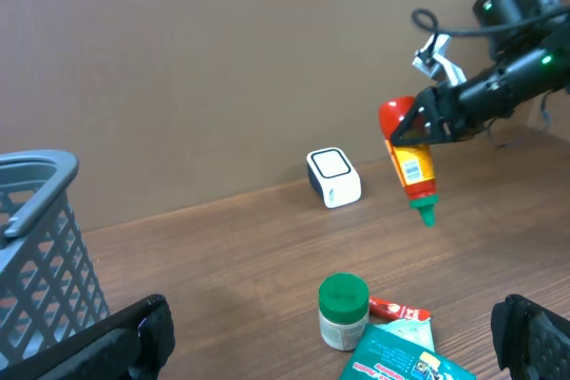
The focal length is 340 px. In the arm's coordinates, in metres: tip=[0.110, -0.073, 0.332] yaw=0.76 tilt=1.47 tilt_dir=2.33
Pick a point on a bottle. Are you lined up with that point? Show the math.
Bottle: at (411, 157)
Going straight down, the gripper lands: below the image
Gap right in the image ≈ 0.094 m
Gap up in the image ≈ 0.347 m
Image right, in the arm's axes = (cos(yaw), sin(yaw)) = (cos(0.76), sin(0.76)) = (0.725, 0.689)
Image up, in the arm's axes = (-sin(yaw), cos(yaw)) = (-0.689, 0.725)
Move = gap right * image right + gap up * image up = 0.094 * (0.725, 0.689) + 0.347 * (-0.689, 0.725) = (-0.171, 0.316) m
New position = tip + move = (0.110, -0.073) + (-0.171, 0.316) = (-0.061, 0.243) m
Length of the move = sqrt((-0.171)^2 + 0.316^2) = 0.359 m
Lined up (within 0.02 m)? 0.359 >= 0.02, so no
